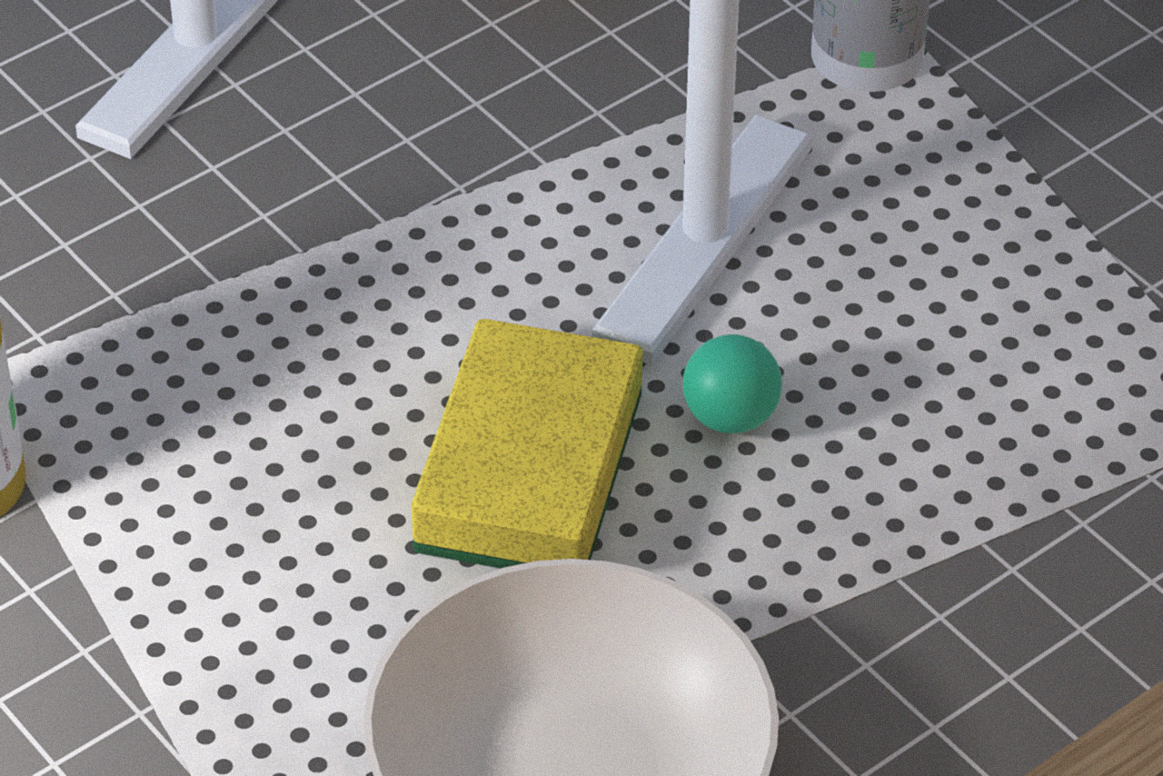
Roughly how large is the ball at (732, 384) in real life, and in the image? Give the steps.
True size ~ 4.2 cm
Edge pixels: (732, 334), (732, 432)
Apparent size = 432 - 334 = 98 px
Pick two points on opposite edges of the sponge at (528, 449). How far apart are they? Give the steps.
True size ~ 7.7 cm
Edge pixels: (441, 422), (615, 476)
Apparent size = sqrt((615 - 441)**2 + (476 - 422)**2) = 182 px
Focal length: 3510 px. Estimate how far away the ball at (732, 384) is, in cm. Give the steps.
Distance = focal length * true size / apparent size = 3510 * 4.2 / 98 = 150.4 cm
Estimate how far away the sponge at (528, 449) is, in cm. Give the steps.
Distance = focal length * true size / apparent size = 3510 * 7.7 / 182 = 148.5 cm
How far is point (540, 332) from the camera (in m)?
1.524
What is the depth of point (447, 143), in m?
1.651
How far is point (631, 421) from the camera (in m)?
1.523
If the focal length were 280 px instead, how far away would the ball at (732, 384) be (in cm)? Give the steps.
Distance = focal length * true size / apparent size = 280 * 4.2 / 98 = 12.0 cm
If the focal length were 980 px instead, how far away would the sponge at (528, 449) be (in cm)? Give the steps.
Distance = focal length * true size / apparent size = 980 * 7.7 / 182 = 41.5 cm
